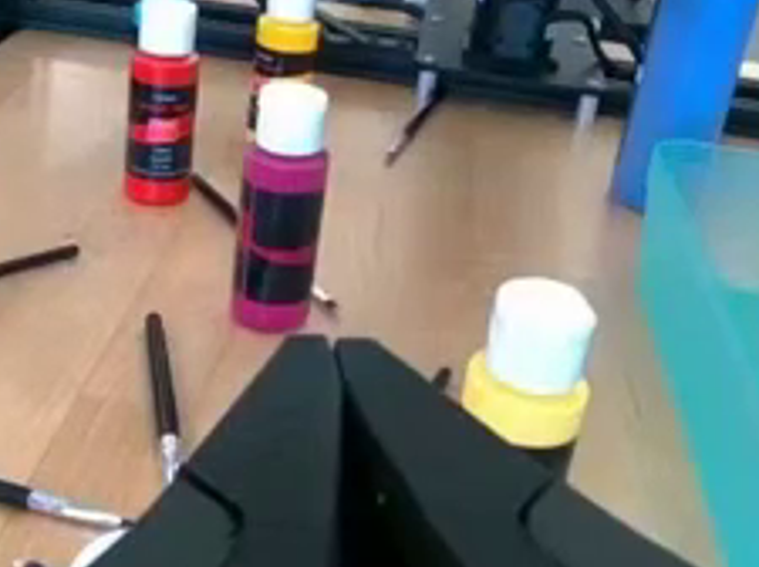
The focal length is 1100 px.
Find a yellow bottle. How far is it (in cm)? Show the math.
Position in the image: (534, 359)
Endpoints: (480, 351), (589, 387)
Apparent size = sqrt((589 - 480)**2 + (387 - 351)**2) = 115 px
Real size ~ 3.1 cm
Depth = focal length * real size / apparent size = 1100 * 3.1 / 115 = 29.7 cm
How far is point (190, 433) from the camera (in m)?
0.388
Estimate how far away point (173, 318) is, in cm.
45.9
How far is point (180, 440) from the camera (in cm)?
38.6
